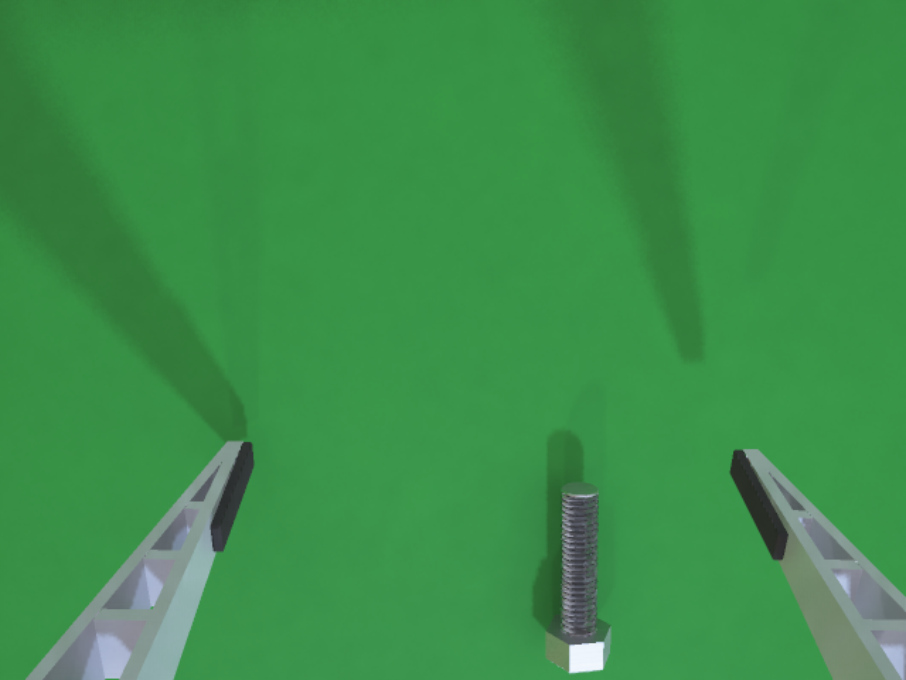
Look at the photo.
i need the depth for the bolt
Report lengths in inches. 7.3
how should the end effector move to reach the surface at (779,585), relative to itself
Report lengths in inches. 2.6 to the right, then 1.6 down, then 0.4 forward
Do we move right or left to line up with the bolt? right
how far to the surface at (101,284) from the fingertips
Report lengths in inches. 3.2
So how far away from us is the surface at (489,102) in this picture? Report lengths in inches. 6.8
